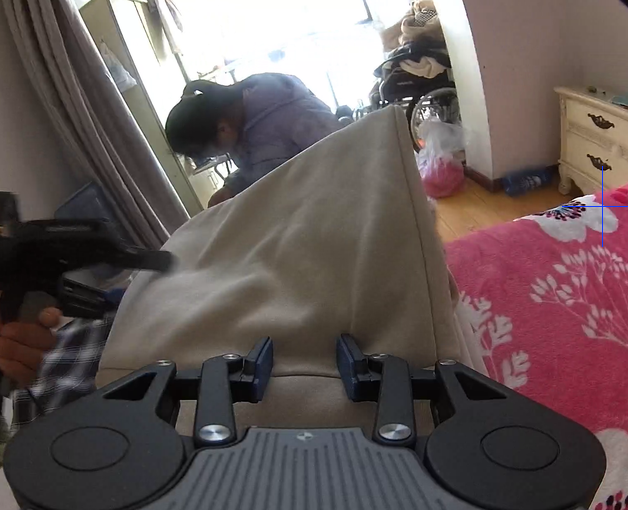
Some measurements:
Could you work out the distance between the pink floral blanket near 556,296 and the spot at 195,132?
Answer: ~32.7 inches
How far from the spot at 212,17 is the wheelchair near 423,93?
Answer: ~82.0 inches
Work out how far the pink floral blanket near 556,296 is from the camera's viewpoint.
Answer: ~10.8 inches
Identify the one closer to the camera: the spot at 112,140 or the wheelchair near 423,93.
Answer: The spot at 112,140
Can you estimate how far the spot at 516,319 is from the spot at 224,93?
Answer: ~32.8 inches
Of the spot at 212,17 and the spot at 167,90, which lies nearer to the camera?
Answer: The spot at 167,90
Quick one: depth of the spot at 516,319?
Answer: ~11.0 inches
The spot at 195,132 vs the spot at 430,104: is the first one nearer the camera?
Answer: Yes
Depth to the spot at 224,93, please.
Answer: ~29.1 inches
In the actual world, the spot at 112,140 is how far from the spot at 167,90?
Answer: ~28.3 inches
